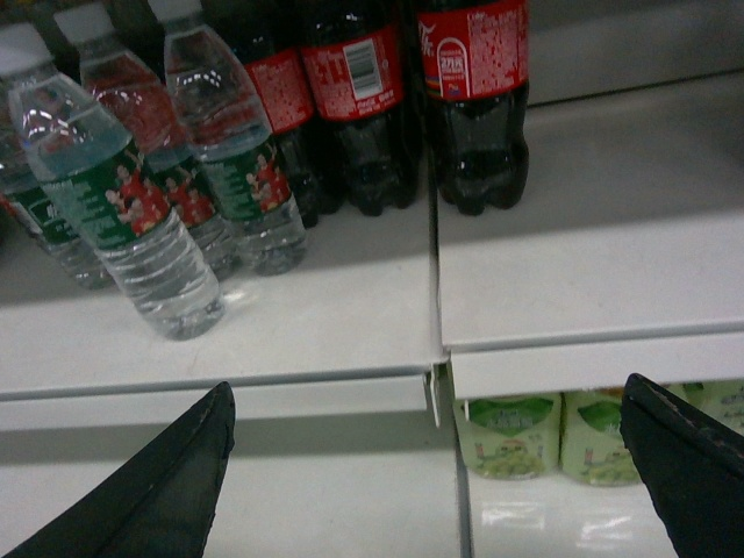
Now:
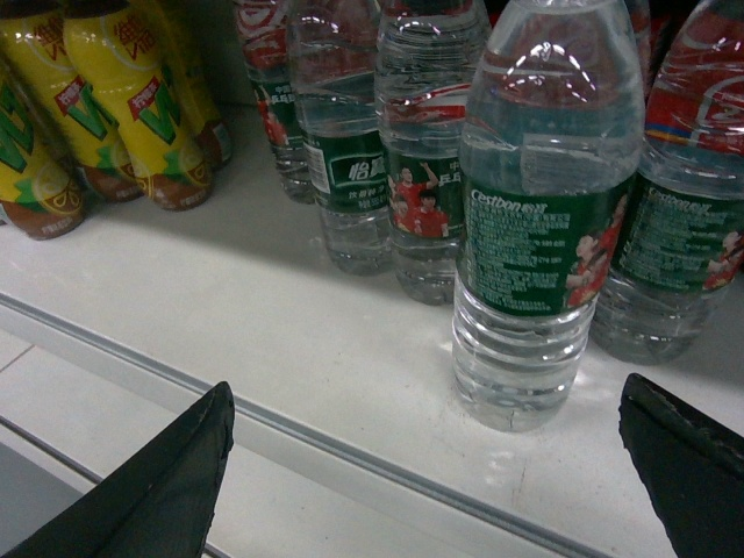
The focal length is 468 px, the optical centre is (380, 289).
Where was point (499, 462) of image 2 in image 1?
[182, 357]
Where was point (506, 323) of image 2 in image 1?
[114, 257]
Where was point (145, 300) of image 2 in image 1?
out of view
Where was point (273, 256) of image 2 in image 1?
[35, 298]
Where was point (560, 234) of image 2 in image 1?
[91, 193]
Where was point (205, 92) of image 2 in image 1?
out of view
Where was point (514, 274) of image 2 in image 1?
[90, 224]
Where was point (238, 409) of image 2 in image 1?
[4, 401]
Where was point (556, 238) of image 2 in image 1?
[91, 196]
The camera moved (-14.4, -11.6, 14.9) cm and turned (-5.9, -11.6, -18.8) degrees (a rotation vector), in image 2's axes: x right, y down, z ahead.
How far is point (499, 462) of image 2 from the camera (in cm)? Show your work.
In image 1: (182, 357)
Lens distortion: small
Without the rotation = (182, 357) rotated by (5.9, 11.6, 18.8) degrees = (282, 258)
Shift in x = 282 - 499 = -217 px
Pixels from centre = 282 - 380 = -98 px
Depth = (focal length * move right - pixels from centre * move ahead) / shift = (468 * (-14.4) - (-98) * 14.9) / (-217) = (-6739.2 - (-1460.2)) / (-217) = -5279 / (-217) = 24.3 cm
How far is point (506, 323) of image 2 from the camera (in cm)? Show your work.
In image 1: (114, 257)
Lens distortion: small
Without the rotation = (114, 257) rotated by (5.9, 11.6, 18.8) degrees = (252, 149)
Shift in x = 252 - 506 = -254 px
Pixels from centre = 252 - 380 = -128 px
Depth = (focal length * move right - pixels from centre * move ahead) / shift = (468 * (-14.4) - (-128) * 14.9) / (-254) = (-6739.2 - (-1907.2)) / (-254) = -4832 / (-254) = 19.0 cm
